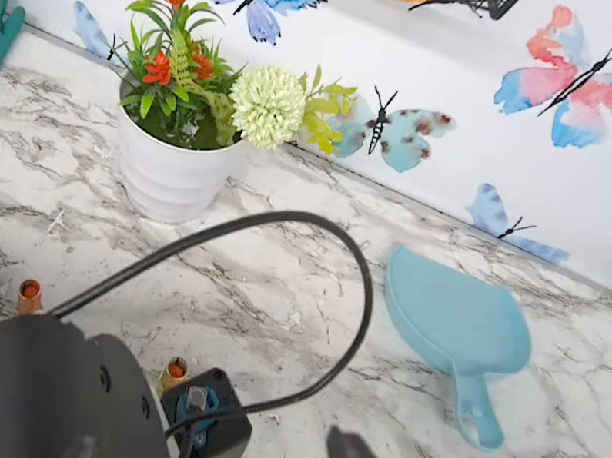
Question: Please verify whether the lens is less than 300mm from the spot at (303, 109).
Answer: No

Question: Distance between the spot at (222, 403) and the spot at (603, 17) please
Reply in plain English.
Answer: Close to 501mm.

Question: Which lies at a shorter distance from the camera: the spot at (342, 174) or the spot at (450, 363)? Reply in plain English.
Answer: Looks like the spot at (450, 363).

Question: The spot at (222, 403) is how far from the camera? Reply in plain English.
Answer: Around 218mm.

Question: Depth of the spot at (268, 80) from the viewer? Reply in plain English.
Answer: About 403mm.

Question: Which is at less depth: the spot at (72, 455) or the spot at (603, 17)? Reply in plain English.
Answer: Looks like the spot at (72, 455).

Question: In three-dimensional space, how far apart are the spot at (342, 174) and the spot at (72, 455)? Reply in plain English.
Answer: 585mm or so.

